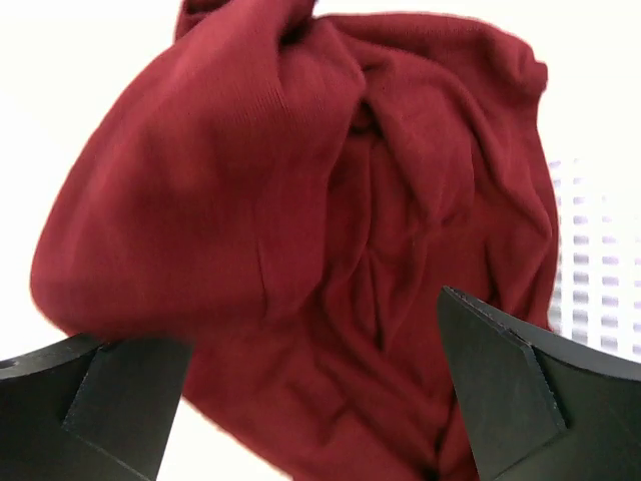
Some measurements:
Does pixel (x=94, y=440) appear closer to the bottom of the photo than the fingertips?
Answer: Yes
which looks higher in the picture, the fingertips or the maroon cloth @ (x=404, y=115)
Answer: The maroon cloth @ (x=404, y=115)
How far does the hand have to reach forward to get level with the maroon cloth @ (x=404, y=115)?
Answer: 8.7 centimetres
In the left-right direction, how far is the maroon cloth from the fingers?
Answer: Right 4.1 centimetres
